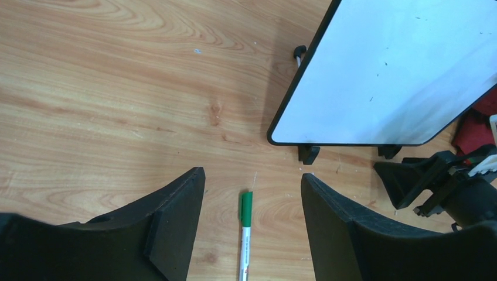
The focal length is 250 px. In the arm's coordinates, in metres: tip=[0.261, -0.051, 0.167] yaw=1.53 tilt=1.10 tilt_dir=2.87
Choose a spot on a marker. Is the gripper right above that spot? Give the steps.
Marker: pixel (245, 200)
Going straight down, the gripper lands at: (198, 180)
Offset right in the image ≈ 0.058 m
Offset up in the image ≈ -0.022 m
Image right, in the arm's axes = (cos(yaw), sin(yaw)) = (cos(1.53), sin(1.53)) = (0.041, 0.999)
Image up, in the arm's axes = (-sin(yaw), cos(yaw)) = (-0.999, 0.041)
Move = offset right * image right + offset up * image up = 0.058 * (0.041, 0.999) + (-0.022) * (-0.999, 0.041) = (0.024, 0.057) m
Target = tip + move = (0.261, -0.051) + (0.024, 0.057) = (0.285, 0.006) m
Length of the move = sqrt(0.024^2 + 0.057^2) = 0.062 m
Lined up (within 0.02 m)? 0.062 >= 0.02, so no
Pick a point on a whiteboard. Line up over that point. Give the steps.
Whiteboard: pixel (397, 68)
Going straight down, the gripper lands at: (198, 180)
Offset right in the image ≈ 0.174 m
Offset up in the image ≈ 0.117 m
Image right, in the arm's axes = (cos(yaw), sin(yaw)) = (cos(1.53), sin(1.53)) = (0.041, 0.999)
Image up, in the arm's axes = (-sin(yaw), cos(yaw)) = (-0.999, 0.041)
Move = offset right * image right + offset up * image up = 0.174 * (0.041, 0.999) + 0.117 * (-0.999, 0.041) = (-0.110, 0.179) m
Target = tip + move = (0.261, -0.051) + (-0.110, 0.179) = (0.151, 0.128) m
Length of the move = sqrt((-0.110)^2 + 0.179^2) = 0.210 m
Lined up to begin with (within 0.02 m)? 0.210 >= 0.02, so no
